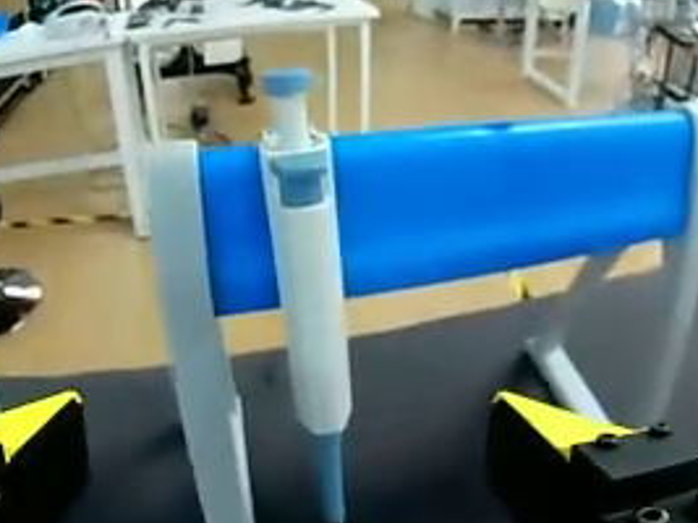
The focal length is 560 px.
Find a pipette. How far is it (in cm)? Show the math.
Position in the image: (309, 281)
Endpoints: (281, 299), (344, 293)
Span in pixels = √((344 − 281)² + (299 − 293)²) = 63 px
Actual span ≈ 2.3 cm
Distance = focal length × actual span ÷ span in pixels = 560 × 2.3 ÷ 63 = 20.4 cm
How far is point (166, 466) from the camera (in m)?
0.38
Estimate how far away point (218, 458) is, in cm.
24.6
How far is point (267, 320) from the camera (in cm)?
161.8
